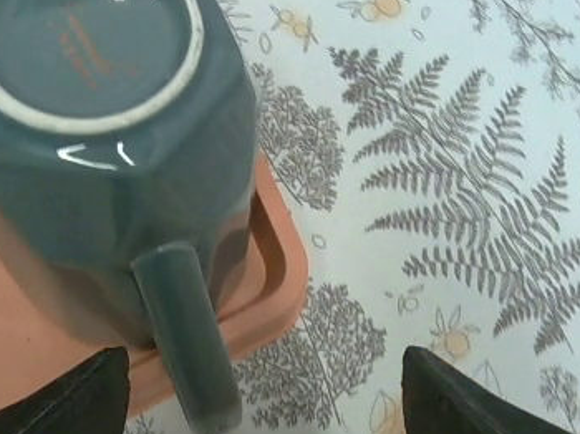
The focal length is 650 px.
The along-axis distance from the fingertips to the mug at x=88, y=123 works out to 1.9 centimetres.
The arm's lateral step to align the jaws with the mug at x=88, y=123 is 3.2 centimetres left.
